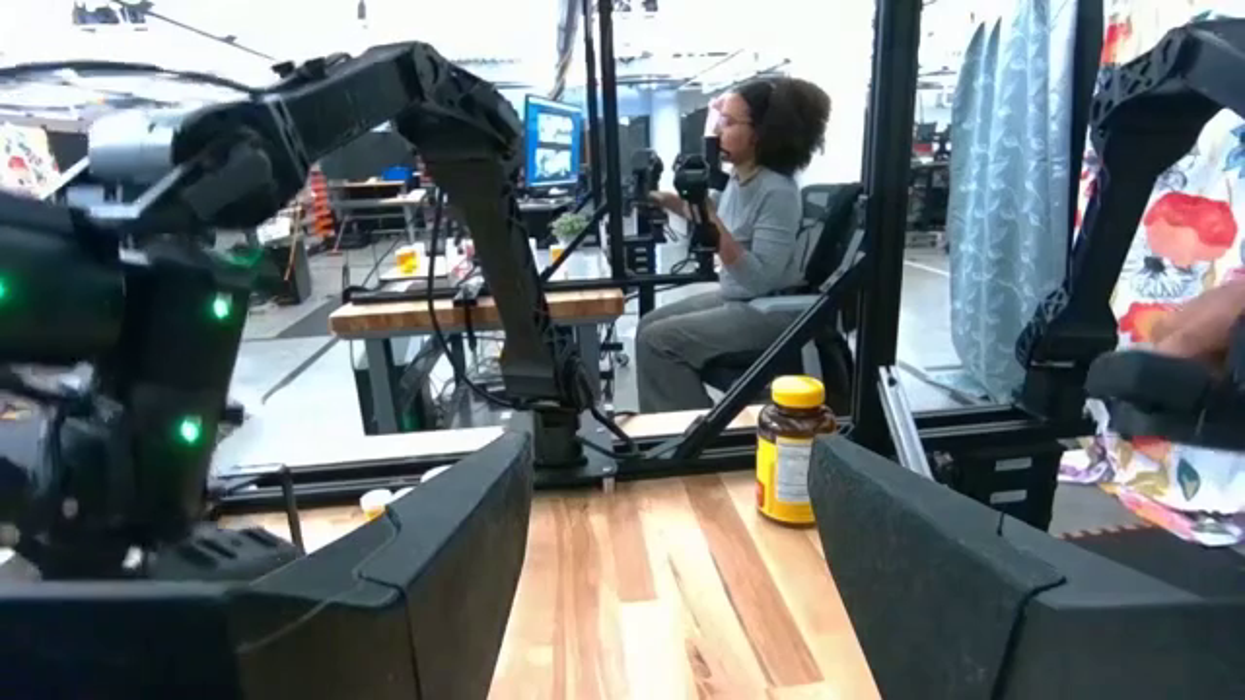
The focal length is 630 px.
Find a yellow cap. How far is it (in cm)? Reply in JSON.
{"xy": [798, 391], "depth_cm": 58.0}
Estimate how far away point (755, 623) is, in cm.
48.2
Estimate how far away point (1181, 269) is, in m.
1.993
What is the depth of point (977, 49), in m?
2.656
